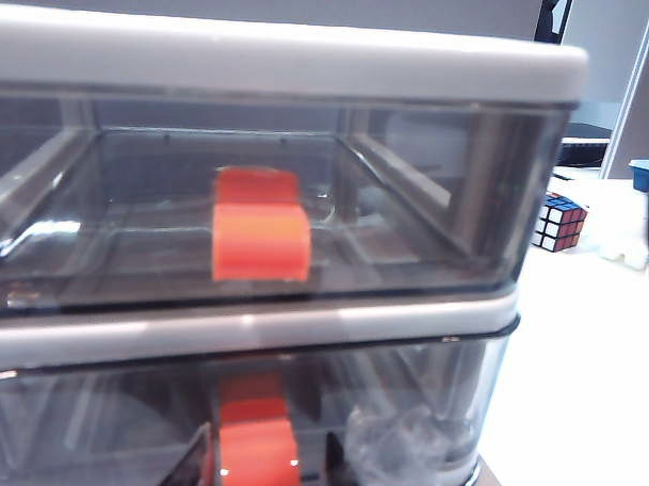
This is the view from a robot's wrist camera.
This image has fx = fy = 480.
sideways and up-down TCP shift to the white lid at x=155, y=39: Left by 17mm / up by 72mm
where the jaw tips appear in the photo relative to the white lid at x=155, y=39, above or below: Below
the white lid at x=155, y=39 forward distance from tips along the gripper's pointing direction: 20mm
